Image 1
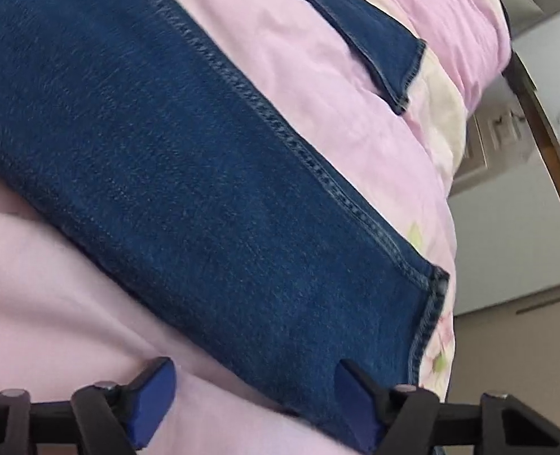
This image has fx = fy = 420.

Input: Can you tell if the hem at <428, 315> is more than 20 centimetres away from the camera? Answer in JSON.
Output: {"answer": true}
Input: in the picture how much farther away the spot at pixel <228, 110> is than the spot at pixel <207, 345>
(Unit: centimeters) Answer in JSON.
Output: {"answer_cm": 6.4}
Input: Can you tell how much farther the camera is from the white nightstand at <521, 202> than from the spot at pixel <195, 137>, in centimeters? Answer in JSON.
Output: {"answer_cm": 88.5}
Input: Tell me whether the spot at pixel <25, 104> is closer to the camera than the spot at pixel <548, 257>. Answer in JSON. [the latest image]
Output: {"answer": true}
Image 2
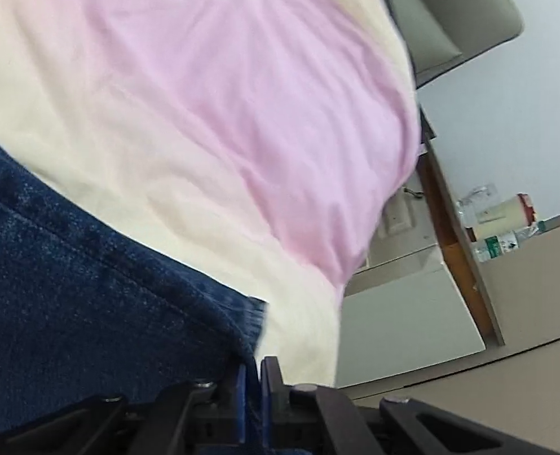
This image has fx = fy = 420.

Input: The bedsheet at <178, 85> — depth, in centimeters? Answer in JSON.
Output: {"answer_cm": 33.7}
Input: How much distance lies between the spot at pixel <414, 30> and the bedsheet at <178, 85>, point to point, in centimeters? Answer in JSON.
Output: {"answer_cm": 61.0}
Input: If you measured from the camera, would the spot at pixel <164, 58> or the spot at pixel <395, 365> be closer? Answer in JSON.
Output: {"answer": "spot at pixel <164, 58>"}
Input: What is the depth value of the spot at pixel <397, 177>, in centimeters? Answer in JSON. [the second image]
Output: {"answer_cm": 57.6}
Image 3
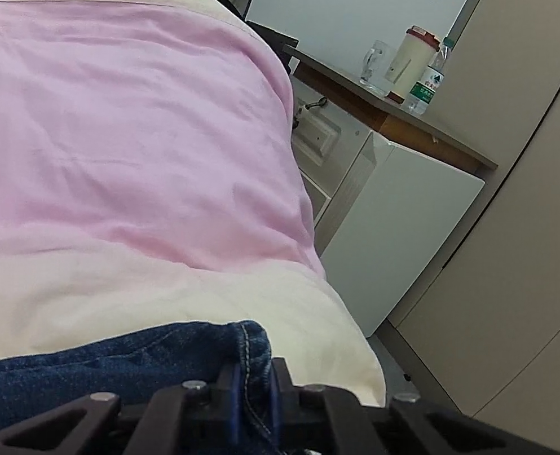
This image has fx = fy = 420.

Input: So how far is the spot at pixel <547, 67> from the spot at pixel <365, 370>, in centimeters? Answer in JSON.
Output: {"answer_cm": 121.7}
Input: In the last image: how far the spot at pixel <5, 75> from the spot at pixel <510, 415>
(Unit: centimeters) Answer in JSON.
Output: {"answer_cm": 141.1}
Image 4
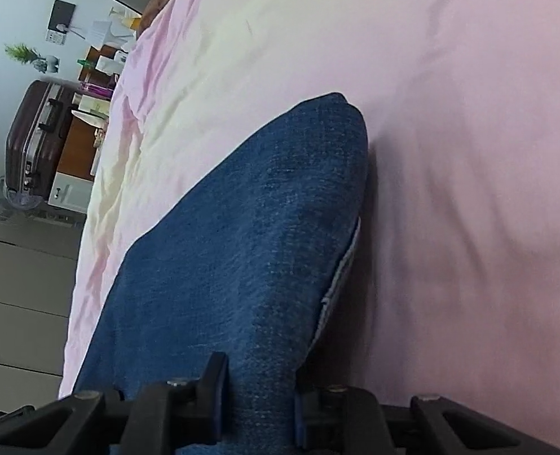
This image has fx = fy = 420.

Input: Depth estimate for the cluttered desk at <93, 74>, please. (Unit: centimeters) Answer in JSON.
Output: {"answer_cm": 147.4}
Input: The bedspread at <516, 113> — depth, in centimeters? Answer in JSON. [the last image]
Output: {"answer_cm": 12.6}
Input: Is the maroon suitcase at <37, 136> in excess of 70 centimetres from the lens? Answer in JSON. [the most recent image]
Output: {"answer": true}
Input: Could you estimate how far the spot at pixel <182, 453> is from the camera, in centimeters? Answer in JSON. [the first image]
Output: {"answer_cm": 14.6}
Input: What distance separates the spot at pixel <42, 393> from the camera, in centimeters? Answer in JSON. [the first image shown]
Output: {"answer_cm": 12.0}
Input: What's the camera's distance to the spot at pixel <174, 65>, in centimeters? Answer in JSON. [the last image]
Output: {"answer_cm": 49.2}
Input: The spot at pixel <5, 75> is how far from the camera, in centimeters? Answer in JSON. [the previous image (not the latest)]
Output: {"answer_cm": 29.7}
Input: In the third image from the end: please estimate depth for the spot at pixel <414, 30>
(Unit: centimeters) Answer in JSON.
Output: {"answer_cm": 74.9}
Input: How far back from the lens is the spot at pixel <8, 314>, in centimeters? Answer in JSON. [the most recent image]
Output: {"answer_cm": 236.8}
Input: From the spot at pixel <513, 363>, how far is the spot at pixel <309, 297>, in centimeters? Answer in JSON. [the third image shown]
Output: {"answer_cm": 108.1}
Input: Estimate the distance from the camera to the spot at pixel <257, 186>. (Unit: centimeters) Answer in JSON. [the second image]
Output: {"answer_cm": 38.1}
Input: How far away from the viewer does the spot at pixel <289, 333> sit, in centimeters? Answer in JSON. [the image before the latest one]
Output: {"answer_cm": 27.6}
